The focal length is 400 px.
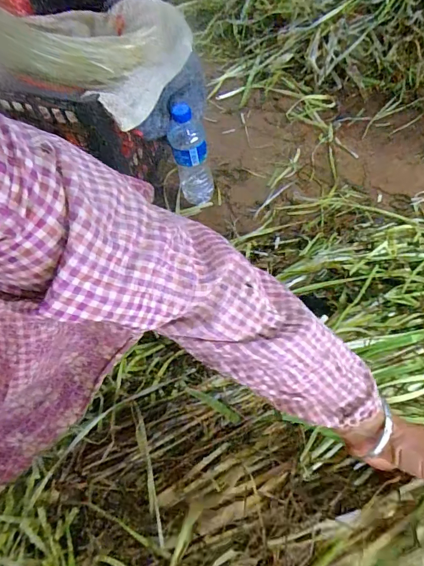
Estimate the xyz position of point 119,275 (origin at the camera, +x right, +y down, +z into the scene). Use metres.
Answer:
(-0.057, -0.005, 0.254)

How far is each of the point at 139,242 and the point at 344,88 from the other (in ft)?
2.80

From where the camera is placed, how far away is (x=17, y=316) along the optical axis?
1.099ft

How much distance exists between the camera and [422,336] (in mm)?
472

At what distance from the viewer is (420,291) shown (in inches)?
21.67

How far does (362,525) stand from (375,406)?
130 millimetres

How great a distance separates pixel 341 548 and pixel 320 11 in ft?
3.37

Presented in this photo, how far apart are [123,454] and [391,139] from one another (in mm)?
783

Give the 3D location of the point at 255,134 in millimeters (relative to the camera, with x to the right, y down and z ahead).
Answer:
(98, -332, 871)

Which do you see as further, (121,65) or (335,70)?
(335,70)

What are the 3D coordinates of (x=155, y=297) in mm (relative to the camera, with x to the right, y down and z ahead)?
(-39, 9, 280)

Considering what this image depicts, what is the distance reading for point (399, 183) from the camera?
760 mm

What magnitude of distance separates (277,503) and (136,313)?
28.9 centimetres

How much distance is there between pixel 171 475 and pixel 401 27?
0.99m

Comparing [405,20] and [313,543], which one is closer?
[313,543]

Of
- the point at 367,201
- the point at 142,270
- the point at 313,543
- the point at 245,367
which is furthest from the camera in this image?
the point at 367,201

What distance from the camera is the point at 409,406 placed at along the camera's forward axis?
1.439 feet

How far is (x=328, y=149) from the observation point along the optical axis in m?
0.83

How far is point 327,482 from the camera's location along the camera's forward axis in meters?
0.43

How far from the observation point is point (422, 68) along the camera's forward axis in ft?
2.81

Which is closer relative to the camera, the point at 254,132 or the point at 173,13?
the point at 173,13

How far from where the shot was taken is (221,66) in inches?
39.36

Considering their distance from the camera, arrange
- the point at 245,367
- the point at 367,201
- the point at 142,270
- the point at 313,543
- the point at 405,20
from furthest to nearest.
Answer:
the point at 405,20 → the point at 367,201 → the point at 313,543 → the point at 245,367 → the point at 142,270
